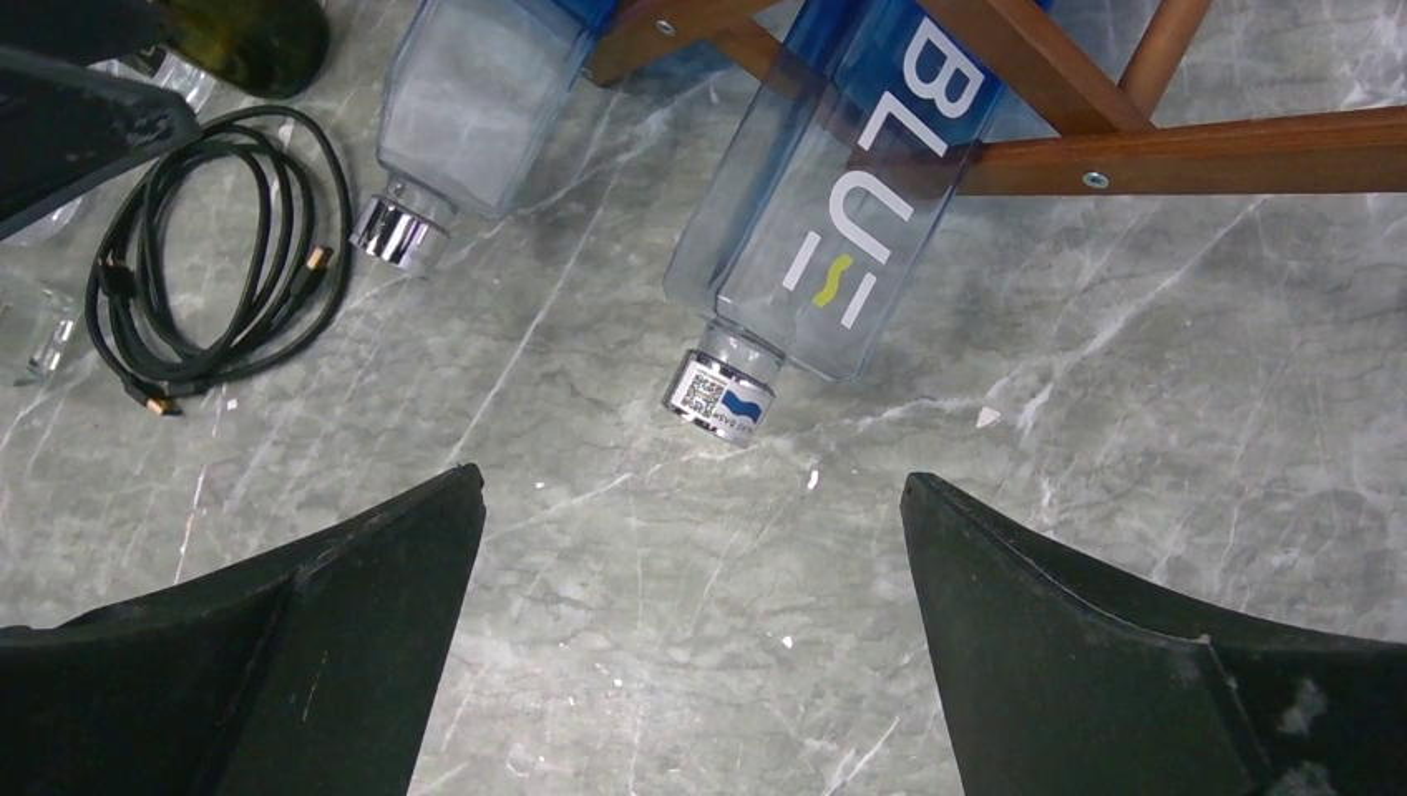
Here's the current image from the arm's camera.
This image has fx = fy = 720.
- More than 1 cm wide: is that true of the silver cap at <397, 236>?
a) Yes
b) No
- a) Yes
- Where along the depth axis is the silver cap at <397, 236>, counting from the camera?
a) 28.4 cm
b) 17.0 cm
c) 10.2 cm
- a) 28.4 cm
- What depth would a depth sensor at the camera report for the wine bottle at <251, 40>?
a) 26.4 cm
b) 18.2 cm
c) 12.6 cm
d) 38.2 cm
- d) 38.2 cm
